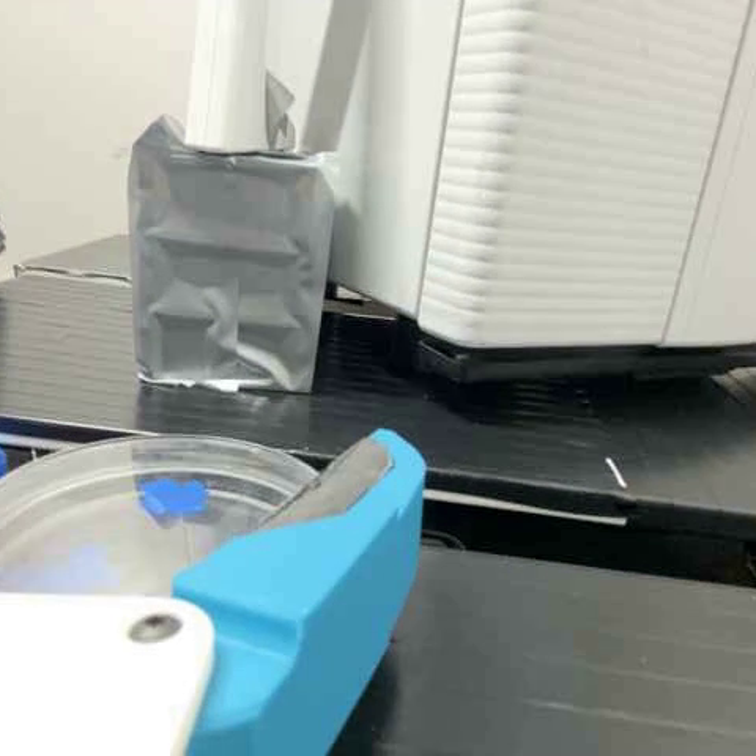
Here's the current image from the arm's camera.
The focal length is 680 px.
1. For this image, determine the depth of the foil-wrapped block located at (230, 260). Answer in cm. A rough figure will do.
Approximately 33 centimeters.
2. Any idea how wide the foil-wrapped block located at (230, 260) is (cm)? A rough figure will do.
I'd say 9 centimeters.
